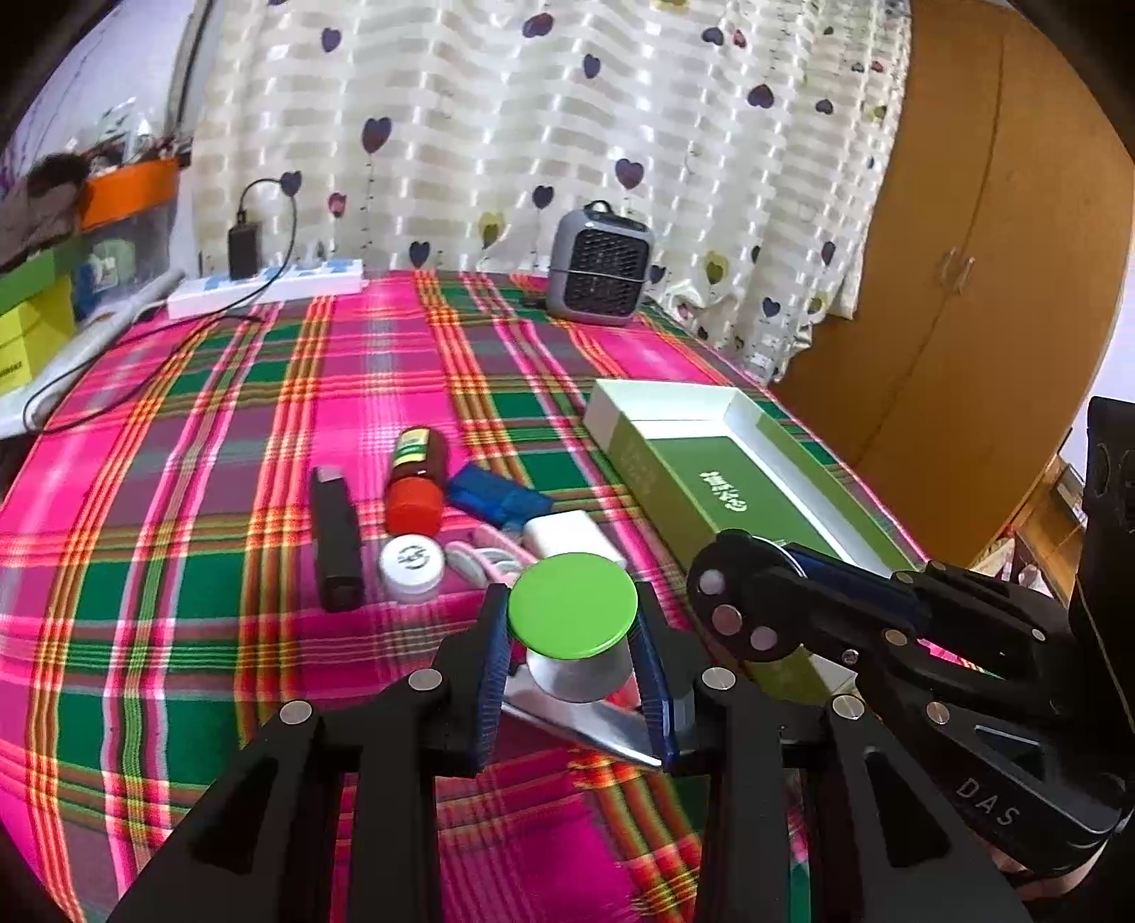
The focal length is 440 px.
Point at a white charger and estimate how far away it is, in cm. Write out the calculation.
Position in the image: (557, 533)
Edges: (524, 529), (610, 540)
Size in pixels = √((610 − 524)² + (540 − 529)²) = 87 px
Real size ≈ 4.1 cm
Depth = focal length × real size / size in pixels = 440 × 4.1 / 87 = 20.7 cm
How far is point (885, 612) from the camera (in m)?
0.093
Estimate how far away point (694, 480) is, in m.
0.290
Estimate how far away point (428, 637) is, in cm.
16.7
